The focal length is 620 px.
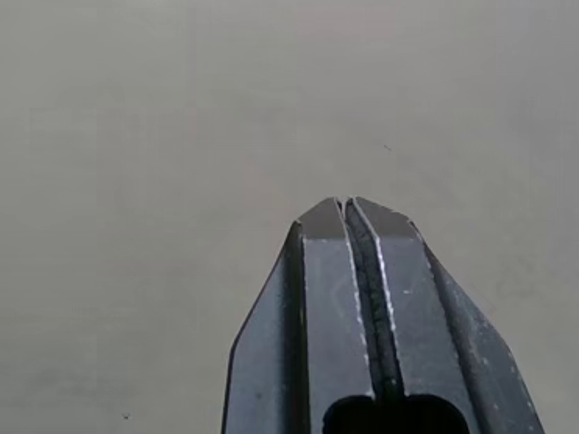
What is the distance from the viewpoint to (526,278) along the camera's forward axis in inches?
7.70

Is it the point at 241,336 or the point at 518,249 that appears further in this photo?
the point at 518,249

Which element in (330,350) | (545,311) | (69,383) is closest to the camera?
(330,350)

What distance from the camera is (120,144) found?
0.173m

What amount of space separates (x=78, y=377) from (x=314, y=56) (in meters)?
0.139

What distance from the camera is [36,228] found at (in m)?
0.151

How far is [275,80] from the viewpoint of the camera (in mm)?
209

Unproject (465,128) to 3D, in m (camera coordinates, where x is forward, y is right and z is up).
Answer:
(0.228, 0.066, 0.033)

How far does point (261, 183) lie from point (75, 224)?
0.054 m

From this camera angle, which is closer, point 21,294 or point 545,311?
point 21,294

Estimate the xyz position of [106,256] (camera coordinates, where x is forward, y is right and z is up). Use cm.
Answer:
(15.3, -4.5, -1.0)

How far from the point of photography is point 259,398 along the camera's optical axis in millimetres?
62

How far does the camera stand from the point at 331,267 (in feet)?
0.238

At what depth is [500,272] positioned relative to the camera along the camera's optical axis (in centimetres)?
19.3

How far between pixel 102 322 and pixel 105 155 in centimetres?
4.9

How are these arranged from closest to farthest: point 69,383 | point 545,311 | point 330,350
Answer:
point 330,350, point 69,383, point 545,311

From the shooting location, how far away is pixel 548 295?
195 mm

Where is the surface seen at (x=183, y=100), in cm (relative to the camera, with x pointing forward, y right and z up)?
(19.0, -3.3, 3.6)

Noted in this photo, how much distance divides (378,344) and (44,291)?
4.01 inches

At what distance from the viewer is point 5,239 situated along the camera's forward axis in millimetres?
147

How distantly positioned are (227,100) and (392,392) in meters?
0.148

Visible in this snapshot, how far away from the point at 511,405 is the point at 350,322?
0.060ft

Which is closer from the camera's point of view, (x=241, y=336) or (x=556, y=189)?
(x=241, y=336)
